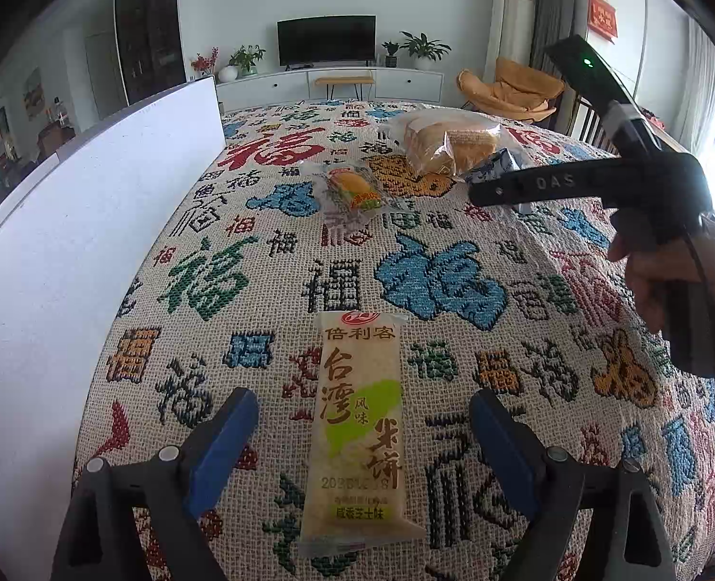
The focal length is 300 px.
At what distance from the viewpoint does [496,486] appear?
87mm

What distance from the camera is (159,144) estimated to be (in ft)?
0.583

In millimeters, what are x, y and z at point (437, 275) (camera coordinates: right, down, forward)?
(45, -9, 162)

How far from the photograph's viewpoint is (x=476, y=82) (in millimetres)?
1539

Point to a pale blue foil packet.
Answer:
[494, 168]

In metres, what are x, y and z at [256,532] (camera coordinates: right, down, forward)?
(-0.038, 0.087, 0.076)

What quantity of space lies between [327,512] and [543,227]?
0.789 ft

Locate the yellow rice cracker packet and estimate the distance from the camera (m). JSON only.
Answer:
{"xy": [360, 429], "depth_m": 0.088}

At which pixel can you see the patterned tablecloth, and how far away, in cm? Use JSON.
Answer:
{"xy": [454, 290], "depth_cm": 15.4}

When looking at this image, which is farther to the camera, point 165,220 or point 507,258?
point 165,220

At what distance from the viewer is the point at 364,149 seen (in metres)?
0.286

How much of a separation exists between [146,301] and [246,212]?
0.099m

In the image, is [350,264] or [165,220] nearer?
[350,264]

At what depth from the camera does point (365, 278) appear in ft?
0.526

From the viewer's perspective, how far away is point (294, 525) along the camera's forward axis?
0.260 feet

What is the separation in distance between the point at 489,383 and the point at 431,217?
0.125 m

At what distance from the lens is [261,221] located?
0.646 ft

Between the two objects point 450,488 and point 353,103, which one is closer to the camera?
point 450,488

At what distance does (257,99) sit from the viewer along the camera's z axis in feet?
7.162

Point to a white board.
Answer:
[85, 252]

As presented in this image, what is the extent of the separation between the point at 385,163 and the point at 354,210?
0.109 meters
